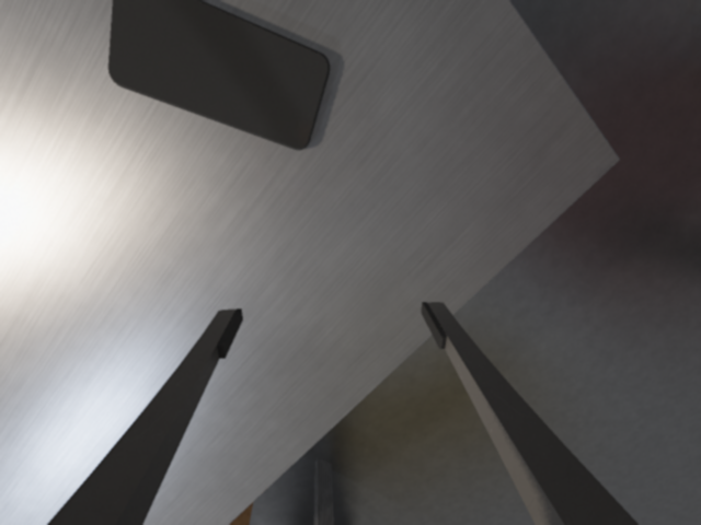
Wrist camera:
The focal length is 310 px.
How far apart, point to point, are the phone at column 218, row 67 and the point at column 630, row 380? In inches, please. 93.5
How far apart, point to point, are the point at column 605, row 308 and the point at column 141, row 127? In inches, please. 76.0
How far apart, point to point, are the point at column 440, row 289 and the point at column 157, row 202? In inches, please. 10.6
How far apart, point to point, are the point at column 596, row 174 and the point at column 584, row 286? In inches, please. 57.9
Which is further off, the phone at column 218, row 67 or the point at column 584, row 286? point at column 584, row 286
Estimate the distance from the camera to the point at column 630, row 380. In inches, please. 67.6
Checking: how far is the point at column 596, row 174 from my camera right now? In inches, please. 11.0
